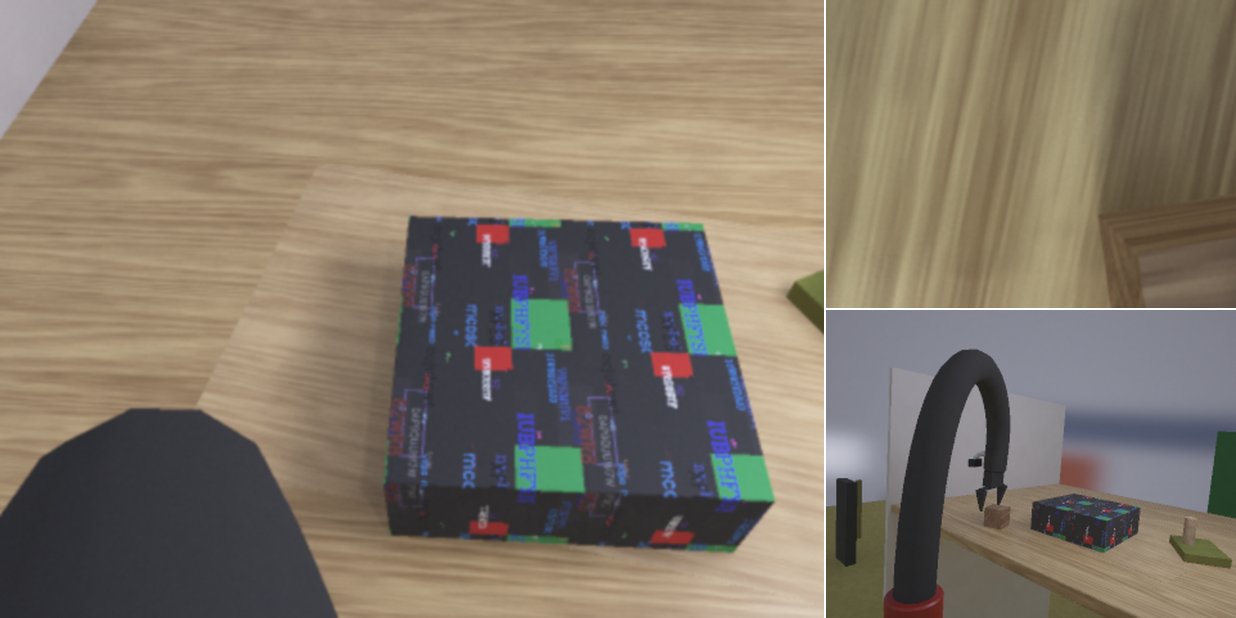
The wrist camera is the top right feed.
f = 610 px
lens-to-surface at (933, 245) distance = 18 cm
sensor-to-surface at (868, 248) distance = 18 cm
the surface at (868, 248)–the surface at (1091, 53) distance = 9 cm
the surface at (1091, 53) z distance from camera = 18 cm
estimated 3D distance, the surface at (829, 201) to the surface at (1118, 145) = 9 cm
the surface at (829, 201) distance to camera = 18 cm
